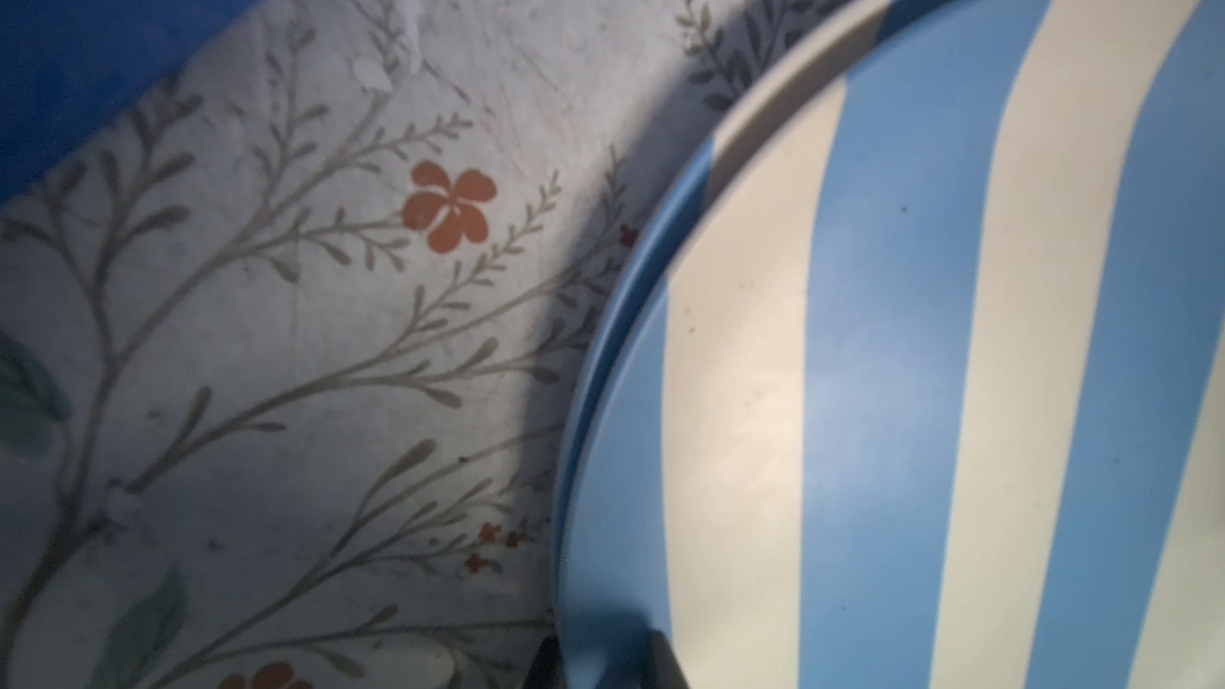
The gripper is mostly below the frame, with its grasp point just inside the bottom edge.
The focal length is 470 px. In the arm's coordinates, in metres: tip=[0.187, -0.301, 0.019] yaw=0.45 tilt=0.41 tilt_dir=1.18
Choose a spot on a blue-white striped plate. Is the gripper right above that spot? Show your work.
Blue-white striped plate: pixel (924, 473)
Going straight down, the gripper lands at: (596, 663)
Error right in the picture ≈ 0.067 m
Error up in the picture ≈ 0.033 m
Picture right, in the arm's axes = (cos(yaw), sin(yaw)) = (cos(0.45), sin(0.45)) = (0.900, 0.435)
Picture up, in the arm's axes = (-sin(yaw), cos(yaw)) = (-0.435, 0.900)
Move = error right * picture right + error up * picture up = 0.067 * (0.900, 0.435) + 0.033 * (-0.435, 0.900) = (0.046, 0.059) m
Target = tip + move = (0.187, -0.301) + (0.046, 0.059) = (0.233, -0.242) m
Length of the move = sqrt(0.046^2 + 0.059^2) = 0.075 m
Lined up (within 0.02 m)? 0.075 >= 0.02, so no
